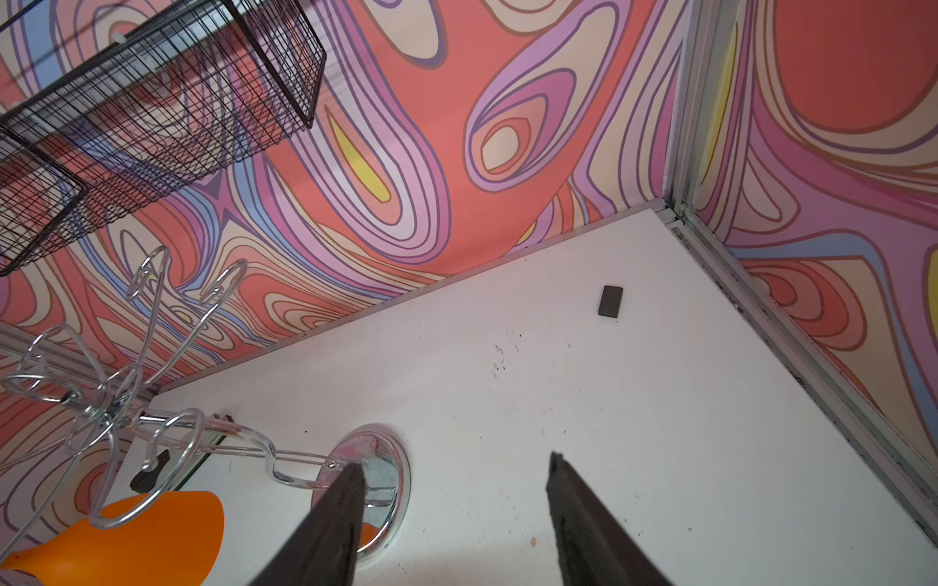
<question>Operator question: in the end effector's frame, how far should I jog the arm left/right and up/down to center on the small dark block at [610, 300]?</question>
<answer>Move the gripper 23.7 centimetres right and 13.4 centimetres down.</answer>
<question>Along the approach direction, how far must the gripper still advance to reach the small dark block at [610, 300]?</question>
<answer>Roughly 35.3 centimetres.</answer>
